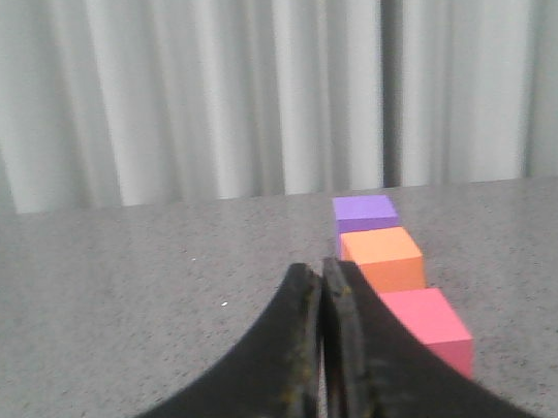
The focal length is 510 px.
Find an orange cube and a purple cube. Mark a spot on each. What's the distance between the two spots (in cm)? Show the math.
Orange cube: at (386, 255), depth ≈ 42.3 cm
Purple cube: at (368, 213), depth ≈ 51.5 cm
Gap across the image ≈ 3.0 cm
Depth gap = 51.5 - 42.3 = 9.2 cm
Total distance = sqrt(gap across the image^2 + depth gap^2) = sqrt(3.0^2 + 9.2^2) = 9.7 cm
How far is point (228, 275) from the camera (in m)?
0.526
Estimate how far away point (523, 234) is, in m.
0.582
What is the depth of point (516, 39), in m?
0.700
